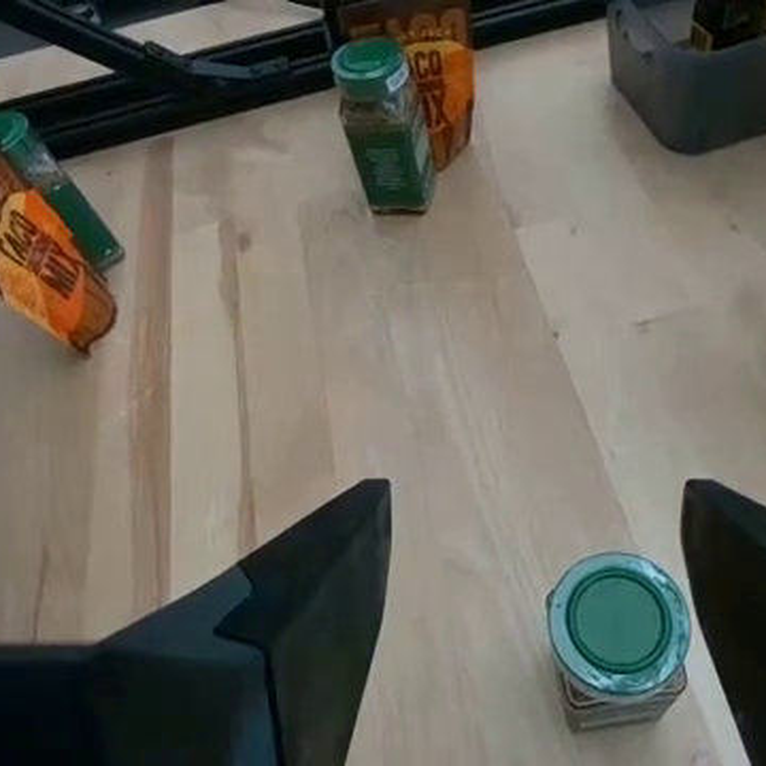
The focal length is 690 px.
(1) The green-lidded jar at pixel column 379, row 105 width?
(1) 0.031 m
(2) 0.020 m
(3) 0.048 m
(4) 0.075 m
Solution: (3) 0.048 m
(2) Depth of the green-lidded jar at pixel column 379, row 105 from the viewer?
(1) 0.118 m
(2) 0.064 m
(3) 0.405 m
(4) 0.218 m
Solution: (3) 0.405 m
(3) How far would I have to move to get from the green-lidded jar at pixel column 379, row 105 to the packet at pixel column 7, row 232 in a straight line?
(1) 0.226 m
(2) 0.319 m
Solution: (1) 0.226 m
